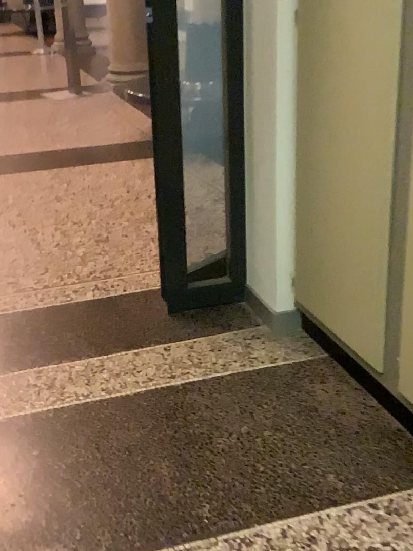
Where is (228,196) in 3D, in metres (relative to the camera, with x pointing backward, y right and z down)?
(-3.20, 0.08, -0.31)

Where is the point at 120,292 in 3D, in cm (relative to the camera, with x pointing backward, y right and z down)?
(-344, -36, 7)

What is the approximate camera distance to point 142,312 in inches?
128

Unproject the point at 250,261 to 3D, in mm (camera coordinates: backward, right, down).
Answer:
(-3260, 176, -53)

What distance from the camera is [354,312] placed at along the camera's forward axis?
2636 mm

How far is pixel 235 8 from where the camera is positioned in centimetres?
290

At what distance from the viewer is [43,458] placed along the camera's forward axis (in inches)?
93.6

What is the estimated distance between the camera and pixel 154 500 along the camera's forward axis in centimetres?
219

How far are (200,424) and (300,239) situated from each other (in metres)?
0.79

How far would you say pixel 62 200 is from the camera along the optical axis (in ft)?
15.1

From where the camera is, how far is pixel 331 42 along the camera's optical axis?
2469 mm

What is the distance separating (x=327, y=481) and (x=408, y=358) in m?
0.42

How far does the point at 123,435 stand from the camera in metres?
2.48

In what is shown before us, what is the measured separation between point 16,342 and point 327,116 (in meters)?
1.41

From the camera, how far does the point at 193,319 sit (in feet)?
10.4
